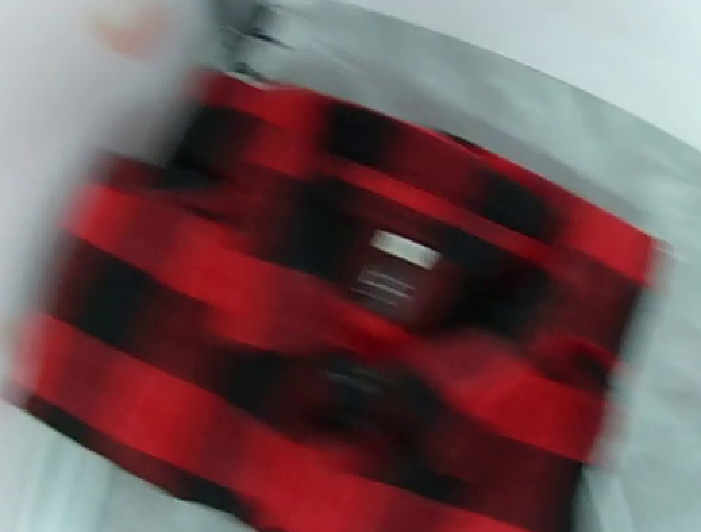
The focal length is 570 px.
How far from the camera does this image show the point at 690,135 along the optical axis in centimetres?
31.8

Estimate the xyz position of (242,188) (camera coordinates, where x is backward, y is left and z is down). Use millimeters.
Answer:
(-253, 49, -35)

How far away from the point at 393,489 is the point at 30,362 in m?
0.17

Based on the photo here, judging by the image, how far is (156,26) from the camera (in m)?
0.28

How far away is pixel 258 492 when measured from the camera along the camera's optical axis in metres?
0.22

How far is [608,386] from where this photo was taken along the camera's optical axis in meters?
0.24

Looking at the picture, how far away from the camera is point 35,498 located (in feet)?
0.85

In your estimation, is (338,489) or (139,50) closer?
(338,489)

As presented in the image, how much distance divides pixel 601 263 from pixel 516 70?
0.15m

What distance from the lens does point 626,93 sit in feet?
1.04

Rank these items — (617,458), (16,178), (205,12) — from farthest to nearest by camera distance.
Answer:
1. (205,12)
2. (617,458)
3. (16,178)

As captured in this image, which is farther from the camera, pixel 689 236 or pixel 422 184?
pixel 689 236

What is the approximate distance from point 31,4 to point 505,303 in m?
0.24

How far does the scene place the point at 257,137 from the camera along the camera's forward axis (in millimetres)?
254

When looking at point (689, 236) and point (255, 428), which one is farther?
point (689, 236)

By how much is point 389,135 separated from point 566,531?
0.19 meters

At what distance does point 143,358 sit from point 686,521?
0.31m

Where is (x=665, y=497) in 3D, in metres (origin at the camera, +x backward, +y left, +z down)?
(-0.268, -0.181, 0.128)

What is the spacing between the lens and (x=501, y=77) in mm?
330

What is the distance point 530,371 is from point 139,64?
25.5cm

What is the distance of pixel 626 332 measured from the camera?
0.25 m

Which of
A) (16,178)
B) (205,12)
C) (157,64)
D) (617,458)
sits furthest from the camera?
(205,12)

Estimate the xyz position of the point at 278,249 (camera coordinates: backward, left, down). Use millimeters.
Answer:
(-246, 31, -8)
